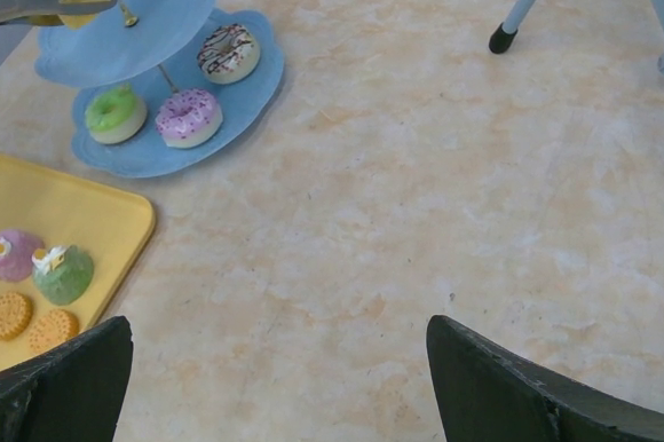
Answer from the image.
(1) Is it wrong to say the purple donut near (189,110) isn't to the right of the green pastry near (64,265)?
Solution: Yes.
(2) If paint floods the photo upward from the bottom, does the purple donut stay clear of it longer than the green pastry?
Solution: Yes.
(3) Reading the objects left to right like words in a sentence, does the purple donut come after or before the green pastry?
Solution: After.
